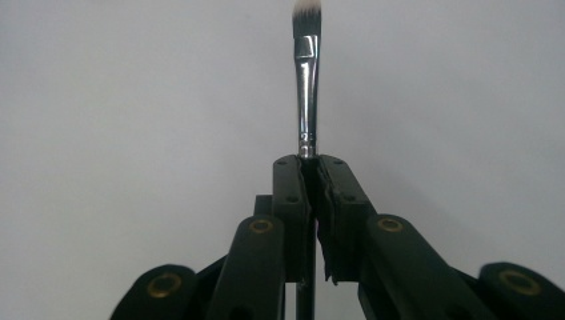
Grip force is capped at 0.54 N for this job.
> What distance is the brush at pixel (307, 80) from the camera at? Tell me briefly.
Approximately 81 millimetres.
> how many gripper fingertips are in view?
There are two gripper fingertips in view.
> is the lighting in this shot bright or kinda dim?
It's fairly dim, with a flat grey look.
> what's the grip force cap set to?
The grip force cap is 0.54 N.
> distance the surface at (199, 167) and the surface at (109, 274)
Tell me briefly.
The distance is about 81 millimetres.
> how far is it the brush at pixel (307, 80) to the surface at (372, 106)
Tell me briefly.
Estimated: 99 millimetres.
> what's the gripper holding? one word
Brush
